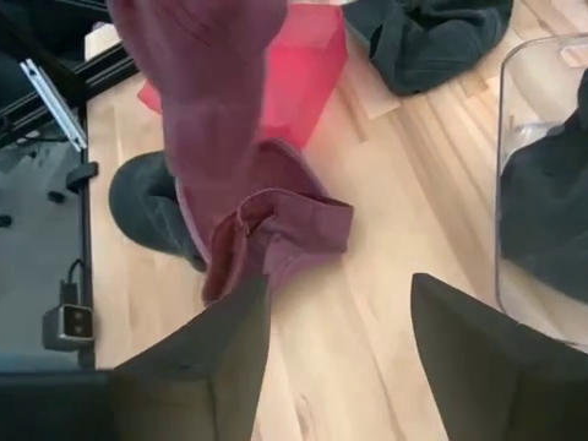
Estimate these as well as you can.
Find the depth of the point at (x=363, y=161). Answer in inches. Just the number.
18.6
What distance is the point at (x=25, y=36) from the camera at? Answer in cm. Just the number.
61.1
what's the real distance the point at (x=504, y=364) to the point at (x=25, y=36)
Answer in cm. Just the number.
76.7
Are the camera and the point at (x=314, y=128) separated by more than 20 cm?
Yep
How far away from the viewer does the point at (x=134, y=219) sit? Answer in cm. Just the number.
52.1
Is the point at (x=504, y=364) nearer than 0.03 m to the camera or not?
Nope
